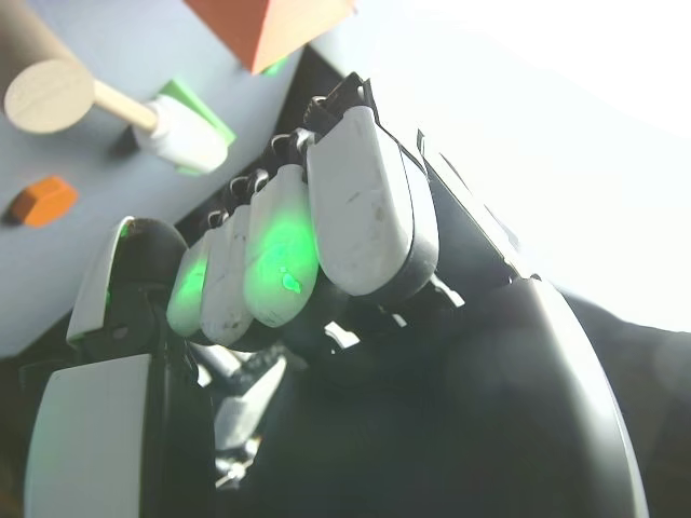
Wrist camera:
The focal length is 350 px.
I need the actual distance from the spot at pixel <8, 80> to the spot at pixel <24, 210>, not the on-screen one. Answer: 9.0 in
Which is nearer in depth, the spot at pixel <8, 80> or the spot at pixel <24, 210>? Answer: the spot at pixel <8, 80>
